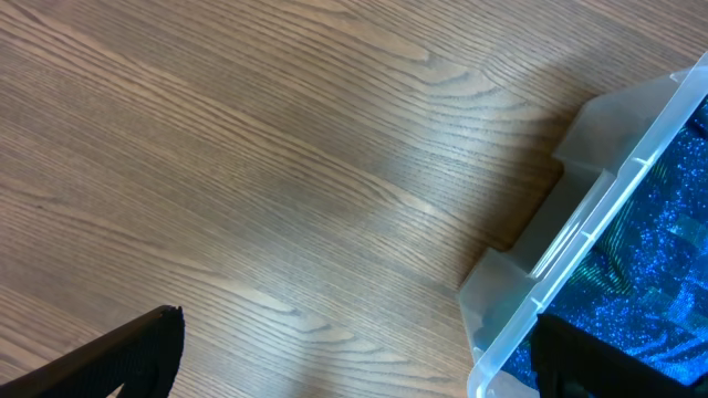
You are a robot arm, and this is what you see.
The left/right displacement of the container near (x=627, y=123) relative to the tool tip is 18.5 centimetres to the right.
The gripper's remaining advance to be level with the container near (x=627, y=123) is 17.0 centimetres.
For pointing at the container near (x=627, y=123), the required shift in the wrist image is up.
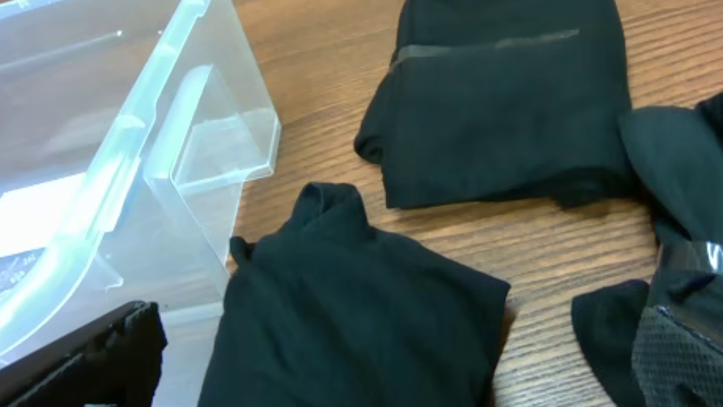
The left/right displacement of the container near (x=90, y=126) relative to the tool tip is 25.1 centimetres to the left.
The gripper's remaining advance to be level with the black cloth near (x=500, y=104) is 20.6 centimetres.
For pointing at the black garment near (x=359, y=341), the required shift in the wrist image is down.
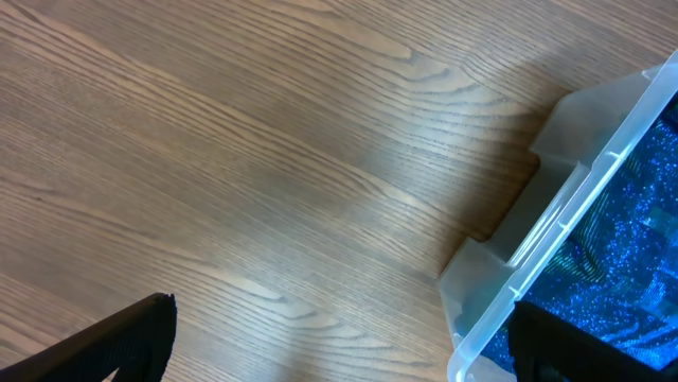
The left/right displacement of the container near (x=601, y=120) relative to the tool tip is 18.4 centimetres to the right.
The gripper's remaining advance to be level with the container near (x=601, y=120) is 16.8 centimetres.
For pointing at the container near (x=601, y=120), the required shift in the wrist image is up.
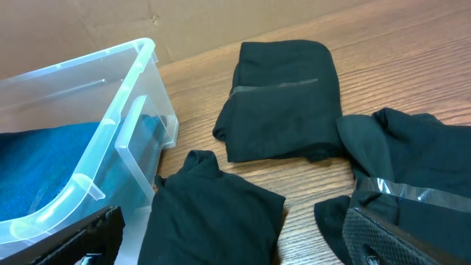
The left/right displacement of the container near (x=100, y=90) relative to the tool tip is 21.1 centimetres to the left.
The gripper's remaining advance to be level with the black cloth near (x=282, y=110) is 20.9 centimetres.
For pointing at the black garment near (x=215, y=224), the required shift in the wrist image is down.
